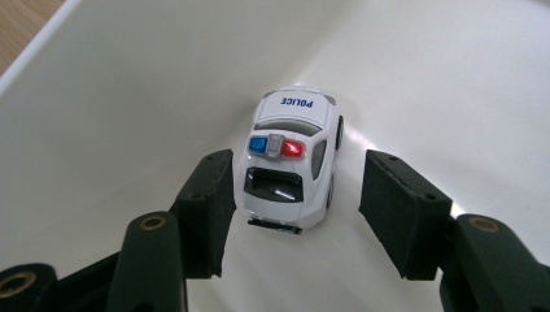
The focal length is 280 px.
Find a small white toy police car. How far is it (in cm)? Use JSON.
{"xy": [286, 167], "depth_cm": 11.6}
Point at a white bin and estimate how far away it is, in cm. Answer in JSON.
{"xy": [138, 81], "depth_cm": 9.2}
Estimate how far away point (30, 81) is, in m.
0.071
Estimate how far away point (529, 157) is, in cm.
11.6
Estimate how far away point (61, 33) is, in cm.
7.0
